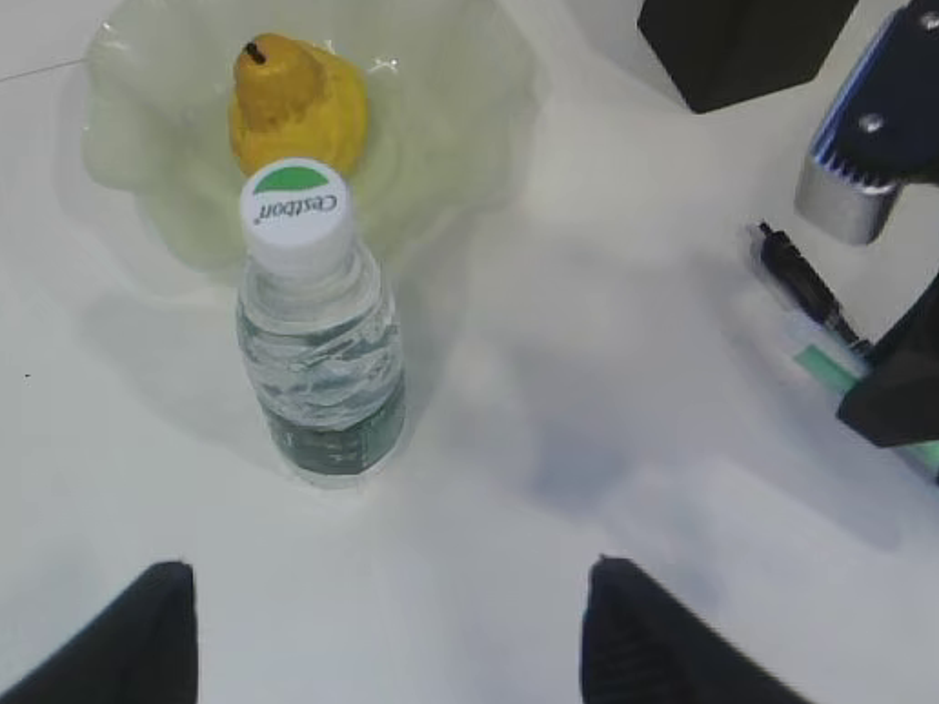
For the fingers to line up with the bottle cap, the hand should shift 0.025 meters to the left.
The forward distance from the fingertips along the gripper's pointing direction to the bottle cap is 0.150 meters.
